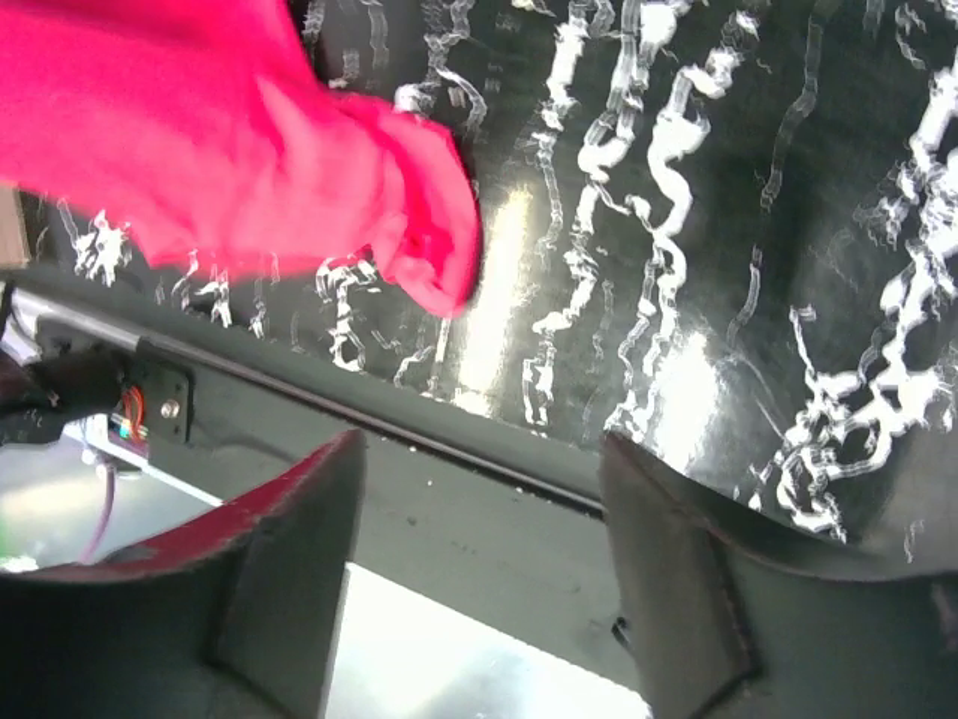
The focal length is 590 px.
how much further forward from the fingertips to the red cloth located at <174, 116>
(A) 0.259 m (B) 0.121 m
(A) 0.259 m
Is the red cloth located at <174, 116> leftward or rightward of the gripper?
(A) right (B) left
(B) left
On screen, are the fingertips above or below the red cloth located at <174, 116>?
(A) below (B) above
(A) below
